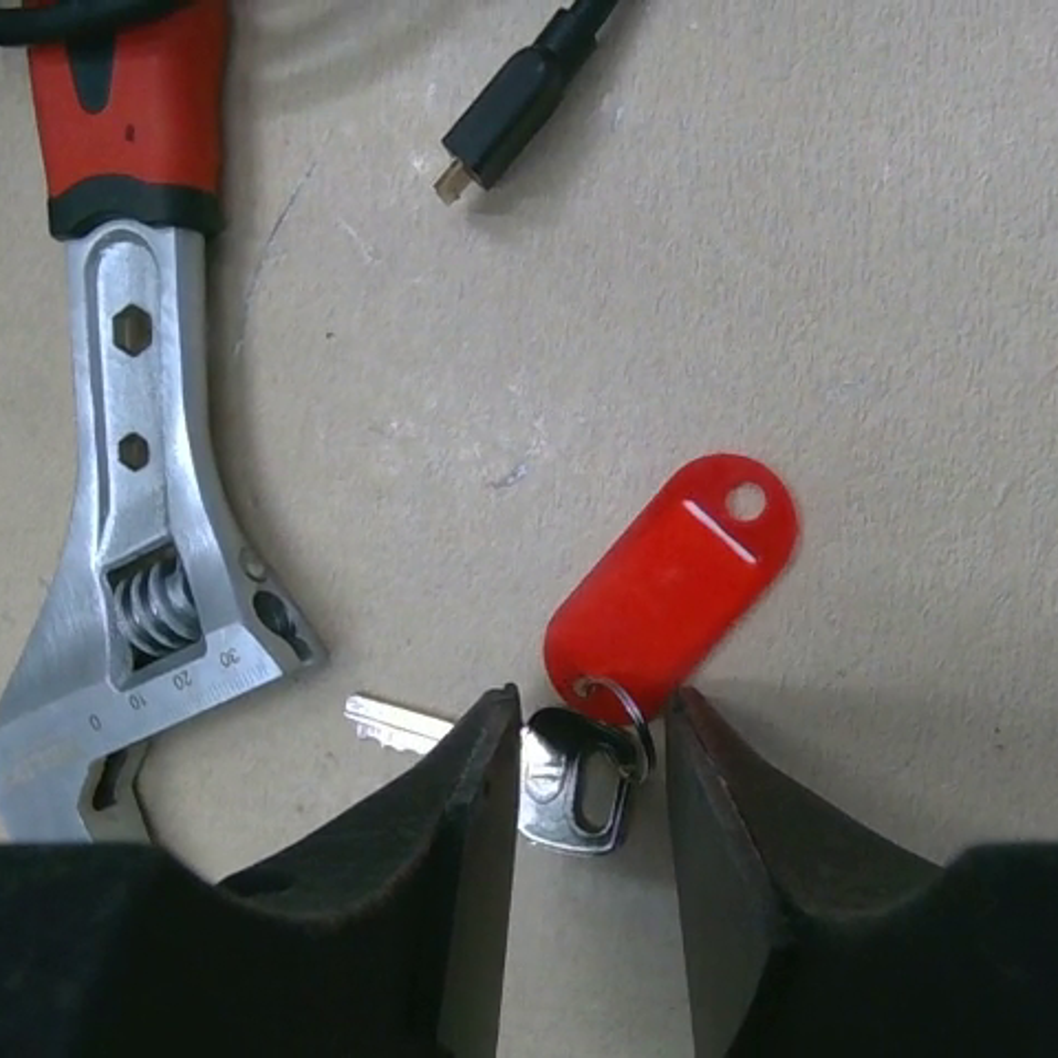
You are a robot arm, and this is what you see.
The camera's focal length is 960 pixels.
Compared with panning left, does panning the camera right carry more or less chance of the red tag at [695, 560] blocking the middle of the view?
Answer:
more
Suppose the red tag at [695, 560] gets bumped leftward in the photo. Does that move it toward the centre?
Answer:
yes
